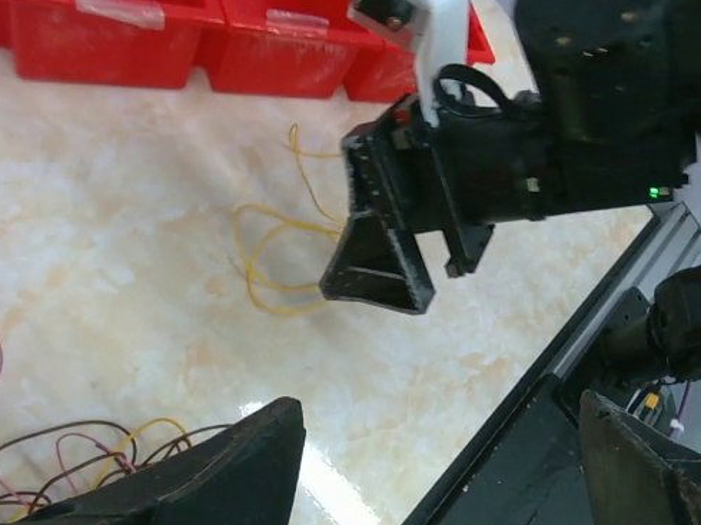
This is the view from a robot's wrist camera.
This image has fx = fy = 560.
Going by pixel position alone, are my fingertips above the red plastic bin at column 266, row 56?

no

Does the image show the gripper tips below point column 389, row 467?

no

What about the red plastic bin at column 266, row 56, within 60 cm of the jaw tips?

yes

